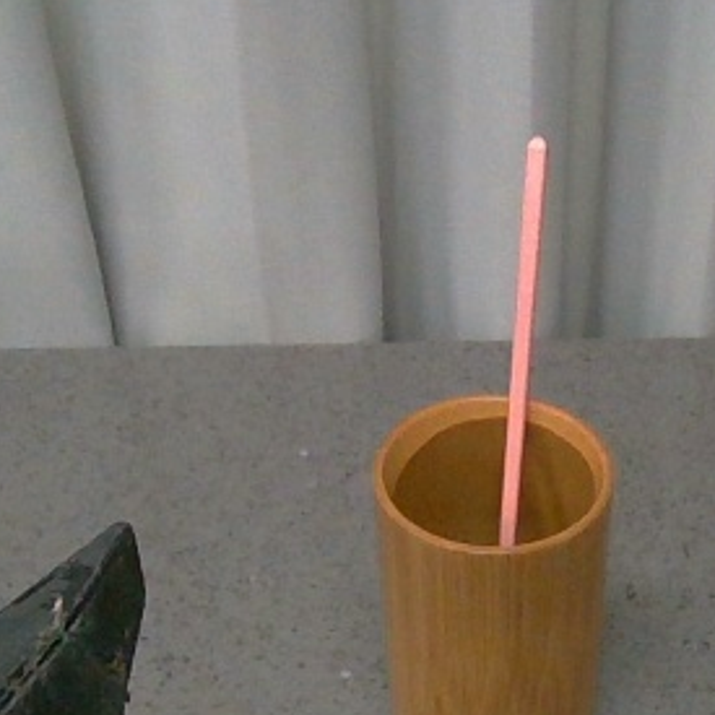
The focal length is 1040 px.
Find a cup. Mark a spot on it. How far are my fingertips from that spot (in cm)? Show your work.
Where the fingertips would meet: pixel (539, 552), depth ~ 10.0 cm
Cup: pixel (495, 630), depth ~ 32.8 cm
Ahead = object depth - fingertip depth = 32.8 - 10.0 = 22.8 cm
Right of the fingertips ~ 0.4 cm
Down from the fingertips ~ 7.6 cm
Distance = sqrt(ahead**2 + right**2 + down**2) = sqrt(22.8**2 + 0.4**2 + 7.6**2) = 24.0 cm
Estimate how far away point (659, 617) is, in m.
0.455
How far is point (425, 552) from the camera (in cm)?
32.0
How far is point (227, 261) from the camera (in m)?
0.621
